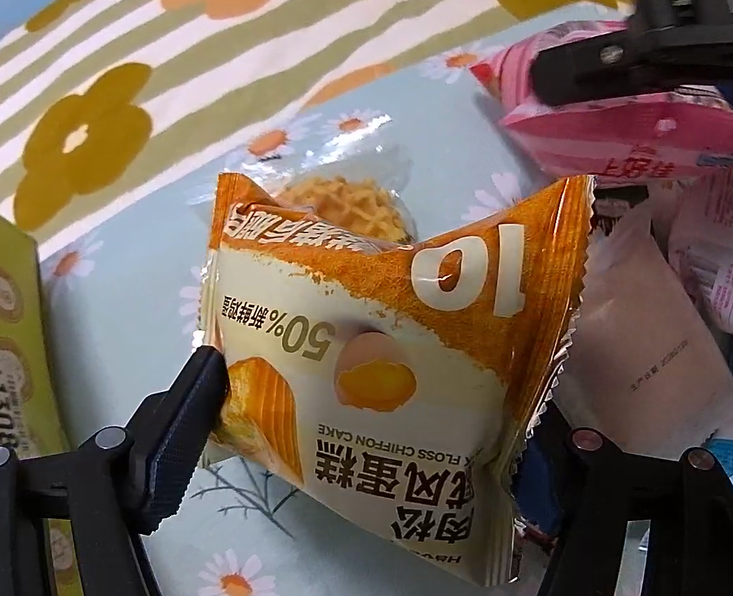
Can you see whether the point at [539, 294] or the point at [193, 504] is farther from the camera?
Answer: The point at [193, 504].
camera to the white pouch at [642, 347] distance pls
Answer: 14.4 centimetres.
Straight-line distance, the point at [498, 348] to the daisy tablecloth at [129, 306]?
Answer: 20.2 centimetres.
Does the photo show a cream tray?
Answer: No.
